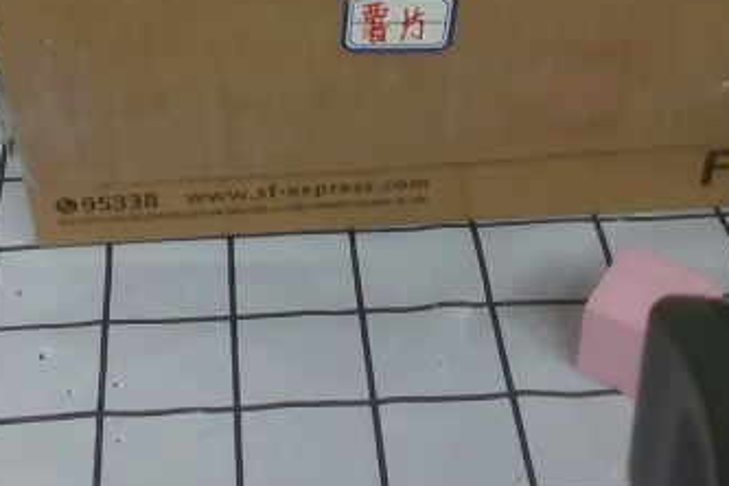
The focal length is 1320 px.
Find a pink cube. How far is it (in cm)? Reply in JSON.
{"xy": [638, 279], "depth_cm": 45.9}
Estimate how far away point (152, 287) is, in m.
0.52
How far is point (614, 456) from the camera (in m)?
0.45
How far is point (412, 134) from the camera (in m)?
0.49
